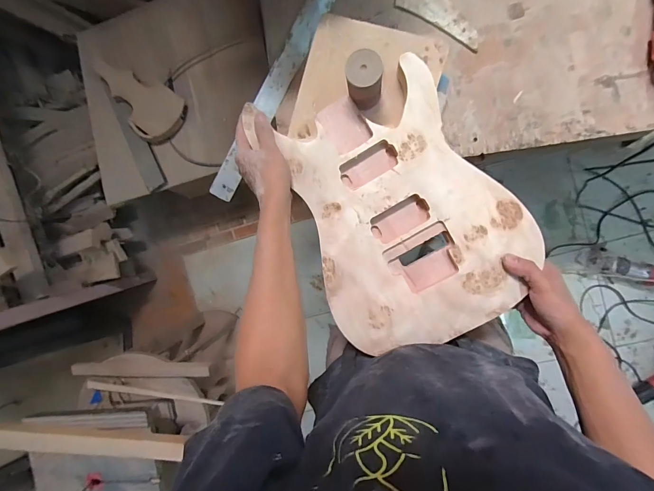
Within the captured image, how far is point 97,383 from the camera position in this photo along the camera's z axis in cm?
98.4

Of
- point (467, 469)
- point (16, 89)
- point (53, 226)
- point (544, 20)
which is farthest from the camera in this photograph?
point (16, 89)

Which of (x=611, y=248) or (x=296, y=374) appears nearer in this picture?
(x=296, y=374)

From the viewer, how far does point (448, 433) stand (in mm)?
255

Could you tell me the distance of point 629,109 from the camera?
0.583 metres

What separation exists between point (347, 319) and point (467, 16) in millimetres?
569

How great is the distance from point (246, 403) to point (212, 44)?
3.614 ft

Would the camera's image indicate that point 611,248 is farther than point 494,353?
Yes

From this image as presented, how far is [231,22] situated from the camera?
1.019 metres

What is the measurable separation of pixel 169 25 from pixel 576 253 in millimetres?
1634

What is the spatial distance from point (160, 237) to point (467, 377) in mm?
1461

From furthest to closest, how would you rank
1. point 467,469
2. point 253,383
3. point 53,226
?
point 53,226, point 253,383, point 467,469

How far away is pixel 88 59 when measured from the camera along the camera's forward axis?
1.146 meters

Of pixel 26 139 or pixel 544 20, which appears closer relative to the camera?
pixel 544 20

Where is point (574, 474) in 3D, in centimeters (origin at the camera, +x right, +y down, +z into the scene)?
(16.0, 14.8, 21.7)

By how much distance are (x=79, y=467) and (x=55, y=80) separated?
131.0cm

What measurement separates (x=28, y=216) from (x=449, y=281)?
1217 millimetres

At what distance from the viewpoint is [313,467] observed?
0.777 ft

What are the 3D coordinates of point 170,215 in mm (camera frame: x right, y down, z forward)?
(-687, -130, 1473)

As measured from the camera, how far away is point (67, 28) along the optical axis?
3.851ft

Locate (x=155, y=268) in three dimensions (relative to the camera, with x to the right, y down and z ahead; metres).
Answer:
(-0.786, 0.106, 1.536)

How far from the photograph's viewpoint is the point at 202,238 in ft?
4.730

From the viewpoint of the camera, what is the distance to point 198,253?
1.457m
